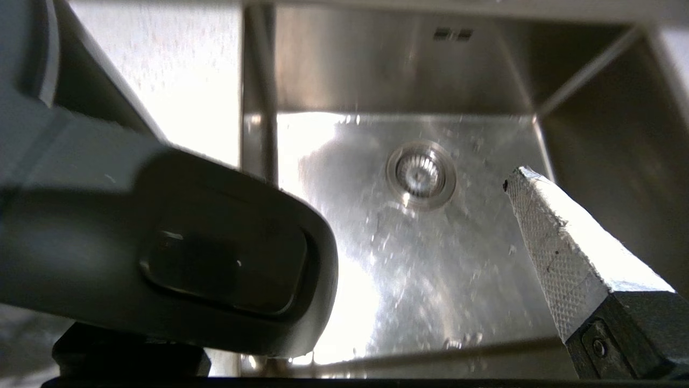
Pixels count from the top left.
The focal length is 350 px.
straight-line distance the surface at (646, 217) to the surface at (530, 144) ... 19.1 centimeters
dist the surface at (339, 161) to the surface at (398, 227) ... 12.9 centimeters
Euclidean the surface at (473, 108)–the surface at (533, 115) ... 11.3 centimeters
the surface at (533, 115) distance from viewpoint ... 58.0 centimeters
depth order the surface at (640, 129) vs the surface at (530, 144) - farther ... the surface at (530, 144)
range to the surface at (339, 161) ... 52.1 centimeters
